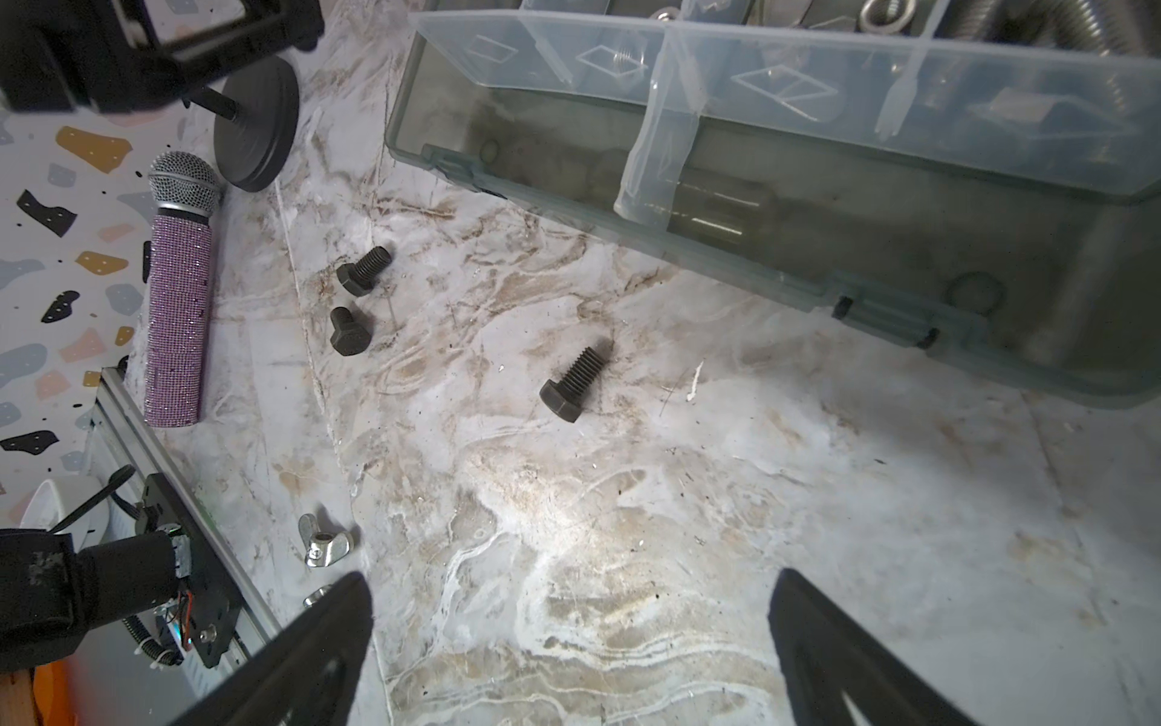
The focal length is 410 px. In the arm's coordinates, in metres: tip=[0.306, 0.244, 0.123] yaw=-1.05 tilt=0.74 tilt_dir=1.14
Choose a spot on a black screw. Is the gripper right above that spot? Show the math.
Black screw: at (562, 394)
Spot straight below the gripper: (679, 504)
Gap right in the image ≈ -0.050 m
Gap up in the image ≈ 0.047 m
Image right, in the arm's axes = (cos(yaw), sin(yaw)) = (cos(-1.05), sin(-1.05)) = (0.498, -0.867)
Image up, in the arm's axes = (-sin(yaw), cos(yaw)) = (0.867, 0.498)
Move = gap right · image right + gap up · image up = -0.050 · (0.498, -0.867) + 0.047 · (0.867, 0.498) = (0.016, 0.067) m
New position = tip + move = (0.306, 0.244) + (0.016, 0.067) = (0.322, 0.311) m
Distance to move = √(0.016² + 0.067²) = 0.069 m
Lined up (within 0.02 m)? 0.069 ≥ 0.02, so no
